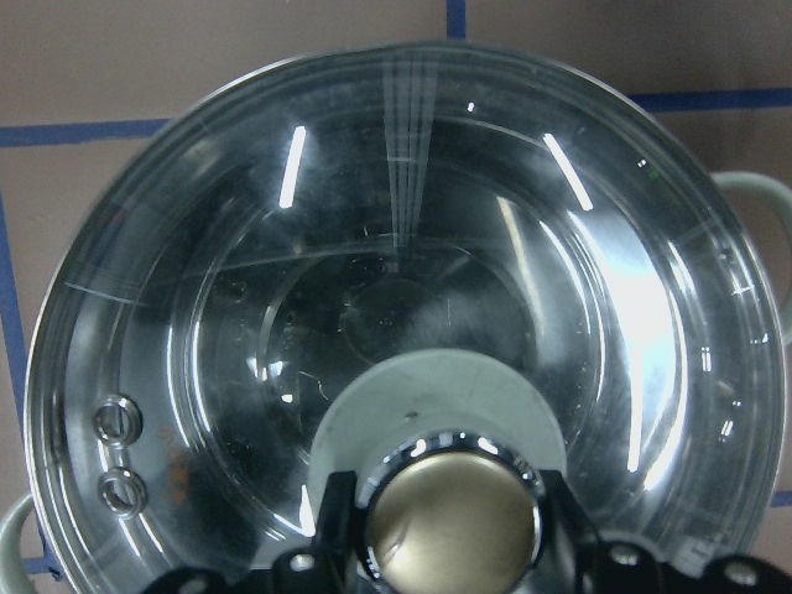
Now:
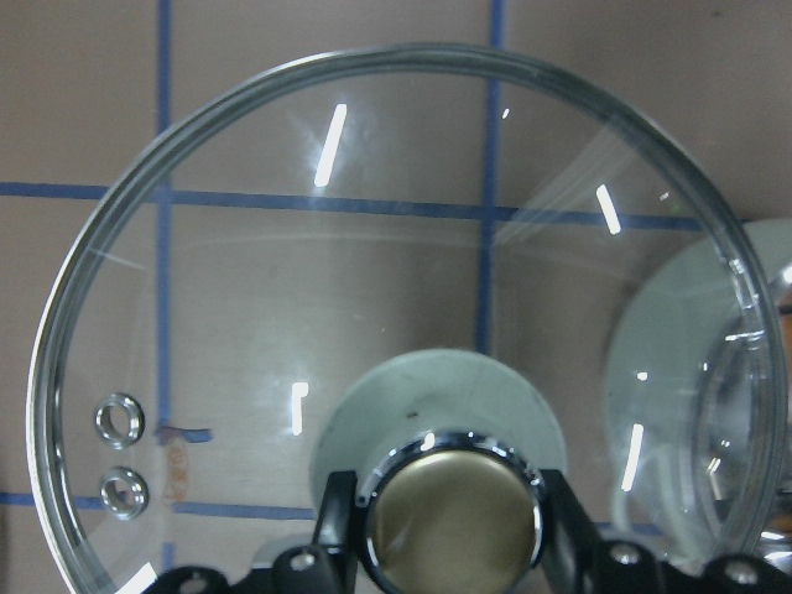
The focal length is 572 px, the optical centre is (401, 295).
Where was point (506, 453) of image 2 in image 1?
moved
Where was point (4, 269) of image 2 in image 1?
out of view
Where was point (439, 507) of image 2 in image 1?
moved
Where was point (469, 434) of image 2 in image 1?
moved
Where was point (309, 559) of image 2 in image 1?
on the gripper
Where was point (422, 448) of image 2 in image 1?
moved
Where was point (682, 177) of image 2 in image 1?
moved
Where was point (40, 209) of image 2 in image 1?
out of view
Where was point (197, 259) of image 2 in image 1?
out of view
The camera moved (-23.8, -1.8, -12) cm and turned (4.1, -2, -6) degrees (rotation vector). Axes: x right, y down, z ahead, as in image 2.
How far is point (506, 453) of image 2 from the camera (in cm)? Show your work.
Match in image 1: it moved, so can't triangulate
Estimated depth ≈ 12.9 cm
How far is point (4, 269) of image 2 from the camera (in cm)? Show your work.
Match in image 1: out of view, so can't triangulate
Estimated depth ≈ 42.3 cm
